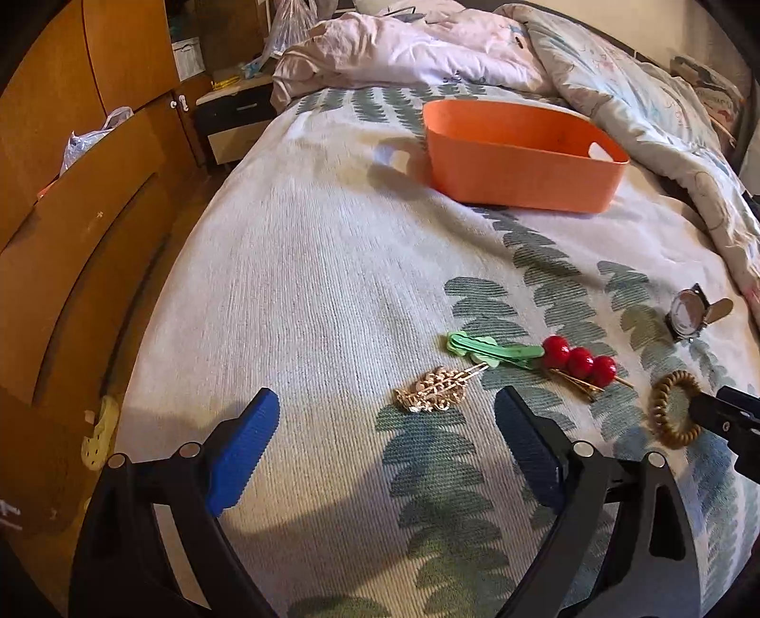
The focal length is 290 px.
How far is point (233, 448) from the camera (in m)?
0.074
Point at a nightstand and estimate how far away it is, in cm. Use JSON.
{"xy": [232, 114], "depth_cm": 92.5}
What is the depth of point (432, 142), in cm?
20.9
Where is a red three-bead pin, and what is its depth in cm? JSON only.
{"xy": [580, 362], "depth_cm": 13.8}
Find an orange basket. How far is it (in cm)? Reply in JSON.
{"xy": [517, 155], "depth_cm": 18.3}
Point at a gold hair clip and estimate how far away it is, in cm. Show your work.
Location: (434, 390)
Edges: (434, 370), (453, 405)
Size in pixels = √((453 − 434)² + (405 − 370)²) = 40 px
Physical size ≈ 2.1 cm
Distance = focal length × physical size / size in pixels = 290 × 2.1 / 40 = 15.2 cm
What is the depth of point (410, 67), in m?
0.457
